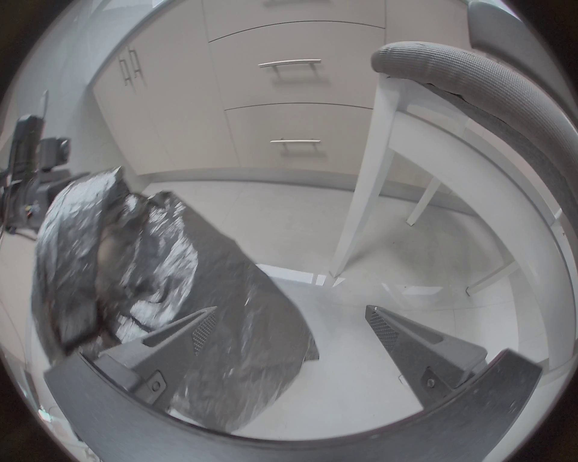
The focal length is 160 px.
What is the true 3D distance from point (312, 268) to point (195, 149)?
63.6 cm
Please compute the straight-line distance between point (318, 184) and point (216, 210).
43.6 cm
Okay, point (312, 268) versus point (229, 146): which one's closer to the camera?
Point (312, 268)
